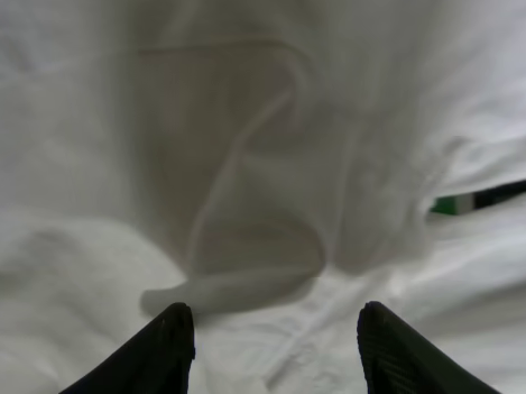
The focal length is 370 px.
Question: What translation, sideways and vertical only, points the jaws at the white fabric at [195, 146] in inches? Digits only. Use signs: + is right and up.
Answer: -1.1, +1.2

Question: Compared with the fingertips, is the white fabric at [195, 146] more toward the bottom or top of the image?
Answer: top

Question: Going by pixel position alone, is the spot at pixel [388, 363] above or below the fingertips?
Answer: below

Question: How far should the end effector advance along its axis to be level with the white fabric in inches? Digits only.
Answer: 2.1

